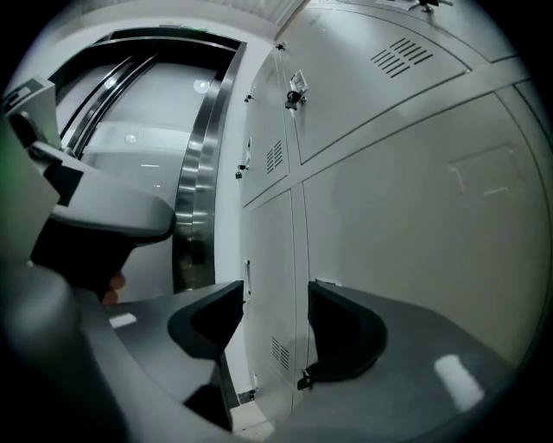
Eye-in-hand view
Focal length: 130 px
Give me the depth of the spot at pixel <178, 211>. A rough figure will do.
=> about 53 centimeters
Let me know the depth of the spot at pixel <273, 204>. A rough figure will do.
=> about 27 centimeters
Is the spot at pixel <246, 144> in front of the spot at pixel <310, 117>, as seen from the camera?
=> no
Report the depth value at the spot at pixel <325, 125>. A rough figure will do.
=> about 16 centimeters
